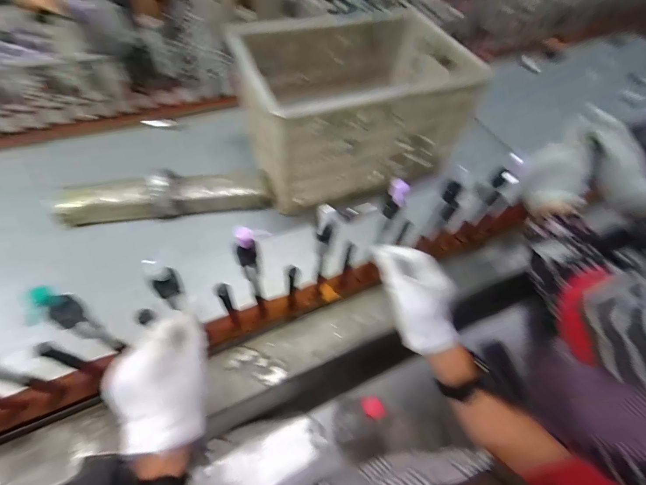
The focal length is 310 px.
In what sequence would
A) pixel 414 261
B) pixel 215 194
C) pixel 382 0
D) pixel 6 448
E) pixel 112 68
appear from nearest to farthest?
pixel 414 261 → pixel 6 448 → pixel 215 194 → pixel 112 68 → pixel 382 0

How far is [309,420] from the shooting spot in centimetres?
63.3

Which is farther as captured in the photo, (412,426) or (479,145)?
(479,145)

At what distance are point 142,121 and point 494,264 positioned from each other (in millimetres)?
975

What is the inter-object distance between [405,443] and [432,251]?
45.1 cm

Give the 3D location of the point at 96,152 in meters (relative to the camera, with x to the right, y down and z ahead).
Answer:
(-0.533, -0.211, 0.734)

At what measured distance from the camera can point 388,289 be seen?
402 mm

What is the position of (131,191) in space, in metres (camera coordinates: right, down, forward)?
(-0.379, -0.102, 0.616)

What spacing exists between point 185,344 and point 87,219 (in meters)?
0.484

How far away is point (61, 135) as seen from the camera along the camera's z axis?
2.531 feet

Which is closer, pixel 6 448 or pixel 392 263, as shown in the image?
pixel 392 263

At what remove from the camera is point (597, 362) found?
0.377 meters

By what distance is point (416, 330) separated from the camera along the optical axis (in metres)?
0.394

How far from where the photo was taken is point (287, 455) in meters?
0.603

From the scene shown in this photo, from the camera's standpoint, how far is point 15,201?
631 millimetres

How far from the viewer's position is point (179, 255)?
813 mm

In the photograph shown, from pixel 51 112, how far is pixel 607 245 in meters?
1.265

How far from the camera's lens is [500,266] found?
0.790 metres

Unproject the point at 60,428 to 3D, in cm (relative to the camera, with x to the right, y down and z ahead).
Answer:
(-39.2, 27.8, 46.4)

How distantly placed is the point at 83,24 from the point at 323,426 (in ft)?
3.215

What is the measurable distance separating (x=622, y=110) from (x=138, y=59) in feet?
5.823

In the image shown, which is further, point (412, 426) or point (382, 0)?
point (382, 0)

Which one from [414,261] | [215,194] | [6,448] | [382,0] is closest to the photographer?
[414,261]
